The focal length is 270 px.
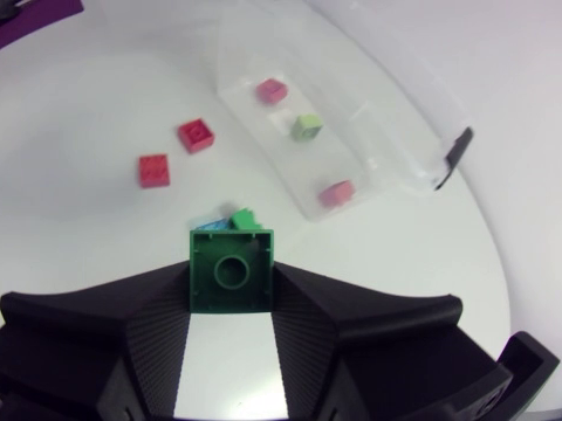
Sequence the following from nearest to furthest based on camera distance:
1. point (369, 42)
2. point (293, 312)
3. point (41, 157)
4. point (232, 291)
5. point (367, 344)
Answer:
point (367, 344) → point (293, 312) → point (232, 291) → point (41, 157) → point (369, 42)

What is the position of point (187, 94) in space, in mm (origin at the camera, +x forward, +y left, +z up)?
(326, 124, 161)

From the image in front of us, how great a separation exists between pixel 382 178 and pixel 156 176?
0.704 ft

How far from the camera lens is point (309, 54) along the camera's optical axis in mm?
165

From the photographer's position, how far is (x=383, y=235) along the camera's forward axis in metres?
0.355

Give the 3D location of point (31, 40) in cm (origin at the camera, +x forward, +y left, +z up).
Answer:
(25.9, 47.1, 33.8)

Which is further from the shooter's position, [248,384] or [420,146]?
[420,146]

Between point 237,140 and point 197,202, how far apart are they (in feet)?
0.327

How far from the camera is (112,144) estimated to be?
26.4 centimetres

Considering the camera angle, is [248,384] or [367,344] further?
[248,384]

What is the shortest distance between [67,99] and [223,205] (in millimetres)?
273

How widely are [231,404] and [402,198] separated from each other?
1.205 feet

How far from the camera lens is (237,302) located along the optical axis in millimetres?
94

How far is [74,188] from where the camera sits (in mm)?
230

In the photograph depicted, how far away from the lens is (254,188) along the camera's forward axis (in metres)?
0.310

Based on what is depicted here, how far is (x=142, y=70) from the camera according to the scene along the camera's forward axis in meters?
0.316

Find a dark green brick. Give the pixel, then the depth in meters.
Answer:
(231, 271), 0.095 meters

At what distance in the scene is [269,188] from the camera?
0.317 meters

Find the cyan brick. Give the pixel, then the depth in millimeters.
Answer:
(211, 222), 277 millimeters
